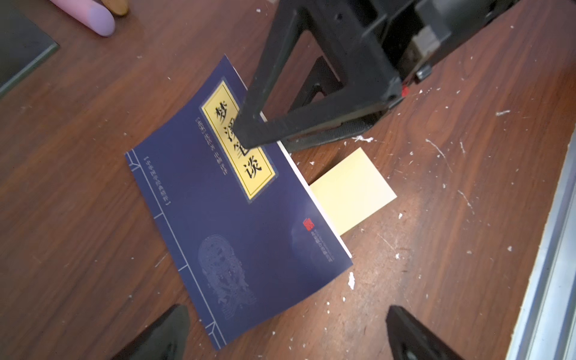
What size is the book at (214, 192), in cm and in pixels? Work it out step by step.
Physical span: about 18.3 cm
Edge pixels: (169, 120), (287, 308)
Span in the image = sqrt((287 - 169)^2 + (308 - 120)^2) = 222 px
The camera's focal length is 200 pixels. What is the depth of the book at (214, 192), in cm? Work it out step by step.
Distance = focal length * physical span / span in the image = 200 * 18.3 / 222 = 16.5 cm
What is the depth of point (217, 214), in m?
0.167
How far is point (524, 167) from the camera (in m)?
0.211
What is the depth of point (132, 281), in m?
0.174
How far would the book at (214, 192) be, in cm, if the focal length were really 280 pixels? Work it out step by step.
Distance = focal length * physical span / span in the image = 280 * 18.3 / 222 = 23.1 cm
